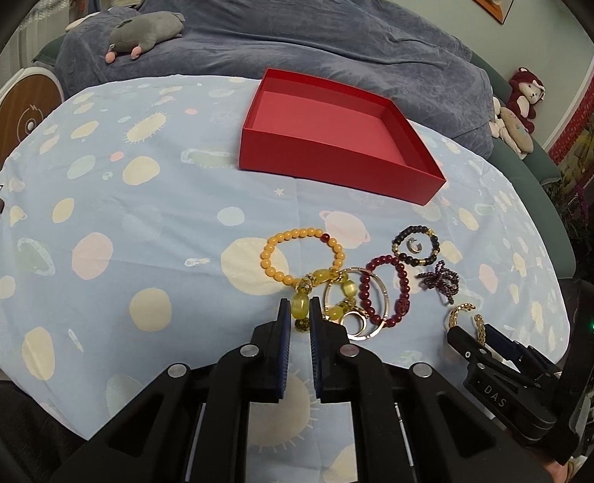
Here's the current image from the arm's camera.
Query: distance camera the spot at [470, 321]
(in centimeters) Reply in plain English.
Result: Measured from the camera, the spot at [470, 321] is 19.7 cm away.
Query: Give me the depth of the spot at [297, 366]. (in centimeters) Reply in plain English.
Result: The distance between the camera and the spot at [297, 366] comes out to 14.6 cm.
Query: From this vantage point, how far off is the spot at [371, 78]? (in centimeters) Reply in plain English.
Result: The estimated depth of the spot at [371, 78] from the camera is 77.3 cm.
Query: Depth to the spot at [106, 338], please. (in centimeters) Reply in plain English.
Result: Measured from the camera, the spot at [106, 338] is 11.8 cm away.
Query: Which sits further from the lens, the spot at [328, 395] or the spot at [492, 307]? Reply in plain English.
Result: In terms of distance to the camera, between the spot at [492, 307] and the spot at [328, 395] the larger belongs to the spot at [492, 307].
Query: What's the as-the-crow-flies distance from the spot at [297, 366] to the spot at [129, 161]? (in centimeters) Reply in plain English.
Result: From the spot at [297, 366] to the spot at [129, 161] it is 26.7 cm.
